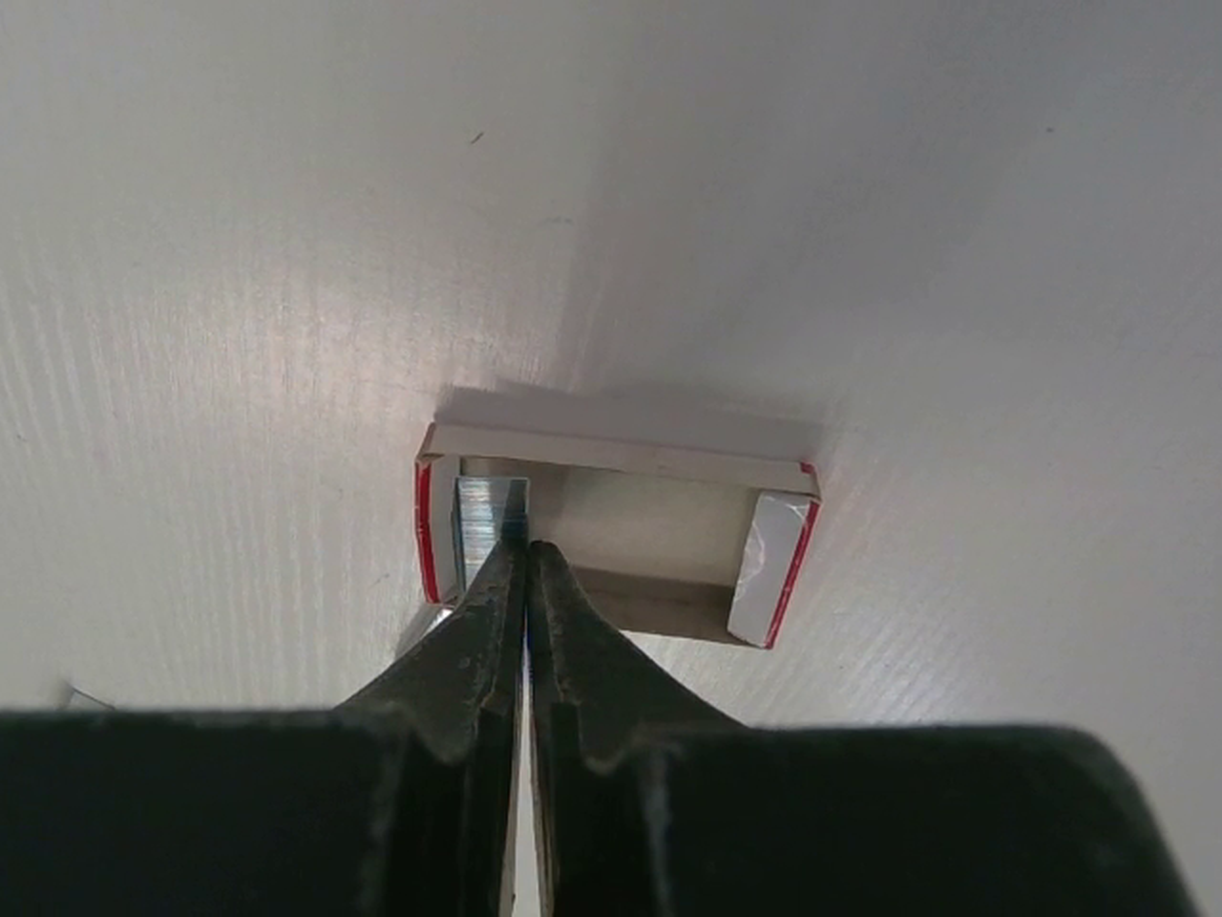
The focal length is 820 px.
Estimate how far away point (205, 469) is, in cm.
16.5
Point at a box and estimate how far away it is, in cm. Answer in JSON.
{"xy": [676, 524], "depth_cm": 15.3}
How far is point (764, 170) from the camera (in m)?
0.114
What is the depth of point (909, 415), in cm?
13.3
